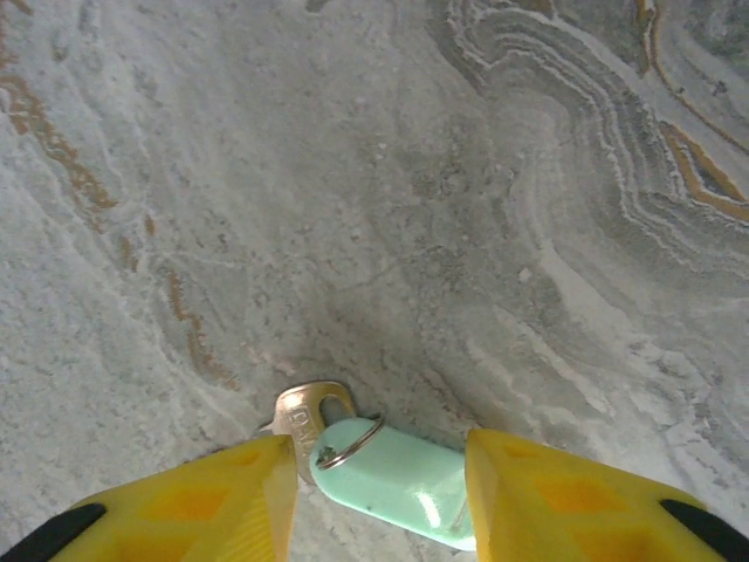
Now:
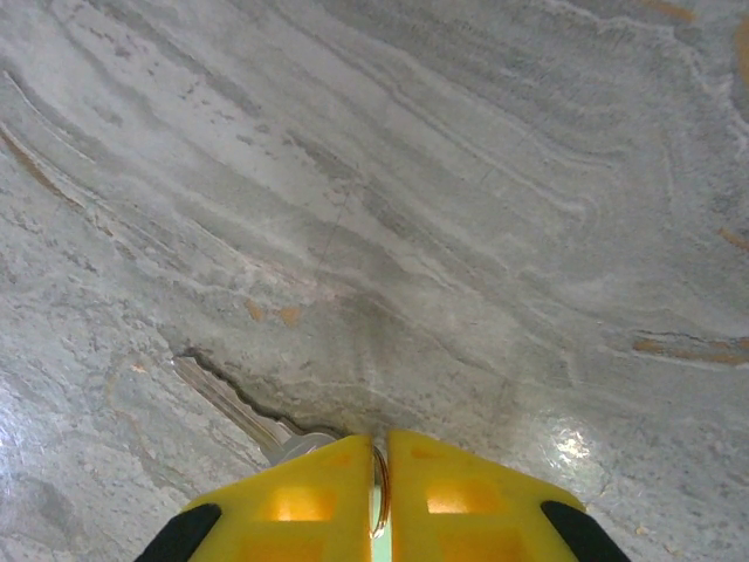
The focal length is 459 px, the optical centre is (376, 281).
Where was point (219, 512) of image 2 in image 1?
on the gripper
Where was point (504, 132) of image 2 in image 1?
out of view
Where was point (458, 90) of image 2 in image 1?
out of view
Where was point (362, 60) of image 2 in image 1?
out of view
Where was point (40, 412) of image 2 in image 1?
out of view
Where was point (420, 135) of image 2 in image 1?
out of view
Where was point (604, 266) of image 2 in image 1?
out of view
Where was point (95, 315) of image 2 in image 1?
out of view
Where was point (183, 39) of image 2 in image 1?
out of view
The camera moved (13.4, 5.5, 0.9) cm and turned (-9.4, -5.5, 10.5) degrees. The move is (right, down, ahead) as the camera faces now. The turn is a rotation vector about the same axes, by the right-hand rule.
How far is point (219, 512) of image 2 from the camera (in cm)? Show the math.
Match in image 1: it moves with the camera, so can't triangulate
Estimated depth ≈ 6.3 cm
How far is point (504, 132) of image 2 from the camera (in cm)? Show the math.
Match in image 1: out of view, so can't triangulate
Estimated depth ≈ 7.4 cm
